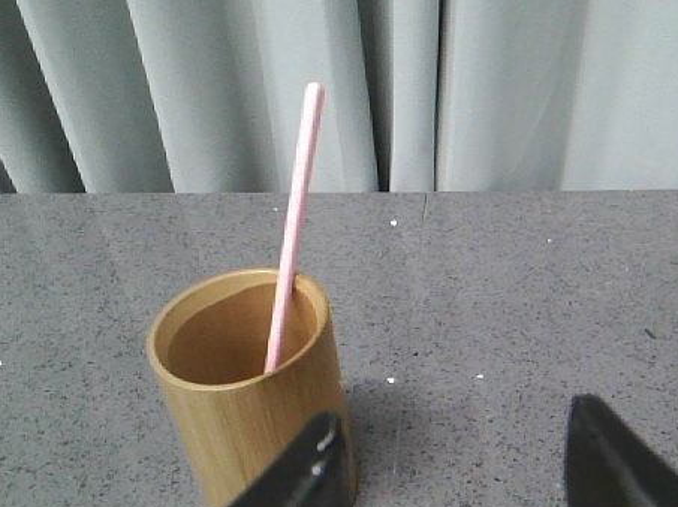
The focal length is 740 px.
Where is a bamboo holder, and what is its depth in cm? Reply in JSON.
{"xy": [237, 413], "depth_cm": 30.8}
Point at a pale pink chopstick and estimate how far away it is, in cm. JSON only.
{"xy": [313, 99], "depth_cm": 34.7}
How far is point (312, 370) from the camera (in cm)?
32.1
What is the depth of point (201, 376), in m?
0.362
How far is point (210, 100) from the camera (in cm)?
64.4
